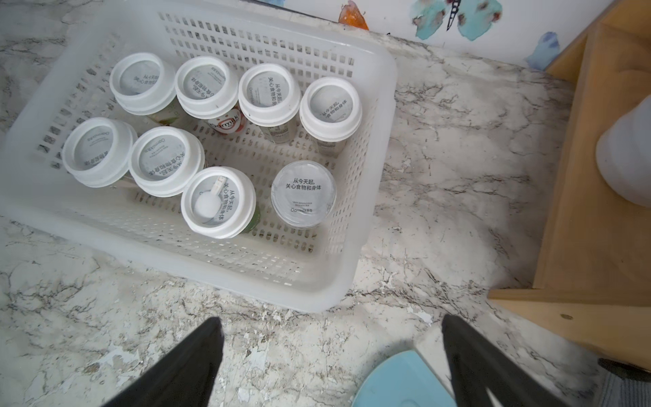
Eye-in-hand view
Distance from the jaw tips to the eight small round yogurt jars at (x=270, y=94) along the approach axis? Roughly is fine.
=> approx. 9 in
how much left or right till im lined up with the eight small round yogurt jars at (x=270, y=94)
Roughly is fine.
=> left: 3 in
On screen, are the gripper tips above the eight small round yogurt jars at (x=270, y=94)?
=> no
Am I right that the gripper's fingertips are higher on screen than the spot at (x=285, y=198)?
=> no
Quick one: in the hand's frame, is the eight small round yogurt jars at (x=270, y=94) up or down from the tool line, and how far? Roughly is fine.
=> up: 3 in
